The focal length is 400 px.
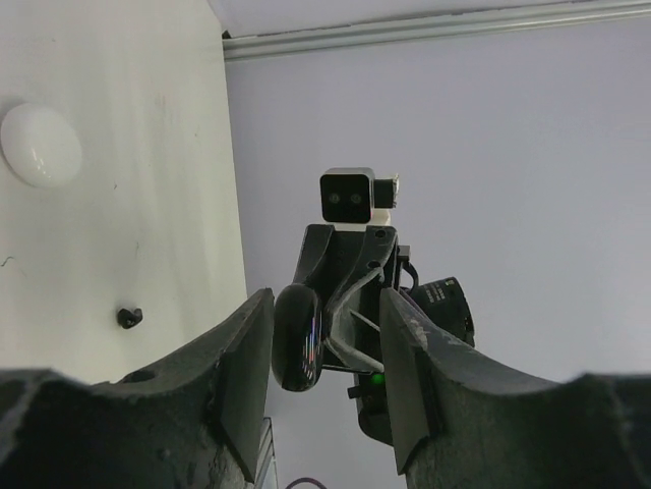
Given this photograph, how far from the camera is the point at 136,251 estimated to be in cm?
34.9

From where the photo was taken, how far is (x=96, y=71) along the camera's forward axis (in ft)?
1.020

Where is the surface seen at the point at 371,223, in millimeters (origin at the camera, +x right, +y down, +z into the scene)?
(32, -16, 324)

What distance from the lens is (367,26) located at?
74.5 centimetres

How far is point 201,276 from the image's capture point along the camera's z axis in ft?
1.649

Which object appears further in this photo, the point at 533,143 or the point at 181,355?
the point at 533,143

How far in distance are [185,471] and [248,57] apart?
819mm

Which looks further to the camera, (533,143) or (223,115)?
(533,143)

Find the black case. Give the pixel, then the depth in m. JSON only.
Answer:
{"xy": [298, 337], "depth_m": 0.166}

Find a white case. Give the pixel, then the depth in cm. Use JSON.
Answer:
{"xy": [41, 143], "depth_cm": 22.3}

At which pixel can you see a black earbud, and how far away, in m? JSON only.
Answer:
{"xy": [128, 317], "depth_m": 0.311}

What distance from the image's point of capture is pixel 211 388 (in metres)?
0.067

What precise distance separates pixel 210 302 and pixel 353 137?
0.429m

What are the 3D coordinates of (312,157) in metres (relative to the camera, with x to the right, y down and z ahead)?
(-0.037, -0.168, 0.775)

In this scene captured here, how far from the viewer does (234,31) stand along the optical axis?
73.6 cm

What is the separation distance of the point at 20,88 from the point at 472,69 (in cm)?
74.2

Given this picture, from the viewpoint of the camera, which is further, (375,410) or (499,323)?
(499,323)

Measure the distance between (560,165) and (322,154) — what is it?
46.5 cm

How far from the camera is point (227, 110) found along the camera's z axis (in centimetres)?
69.9

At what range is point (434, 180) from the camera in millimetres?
772
